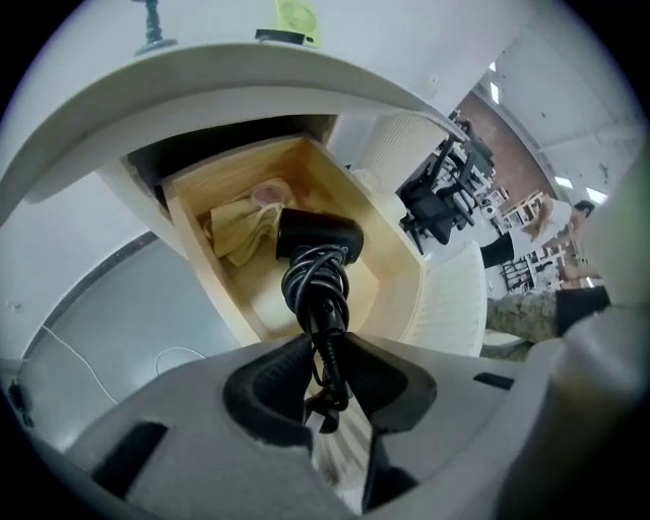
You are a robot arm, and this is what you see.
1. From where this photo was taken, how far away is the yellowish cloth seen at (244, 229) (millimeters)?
It's roughly 222 millimeters from the lens.
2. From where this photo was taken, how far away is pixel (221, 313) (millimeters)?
It's roughly 112 millimeters from the lens.
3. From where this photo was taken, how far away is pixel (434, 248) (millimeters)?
It's roughly 1682 millimeters from the lens.
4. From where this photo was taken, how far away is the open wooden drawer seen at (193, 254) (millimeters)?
It's roughly 117 millimeters from the lens.
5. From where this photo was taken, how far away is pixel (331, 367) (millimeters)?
It's roughly 99 millimeters from the lens.
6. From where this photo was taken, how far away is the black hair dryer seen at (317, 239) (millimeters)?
It's roughly 182 millimeters from the lens.
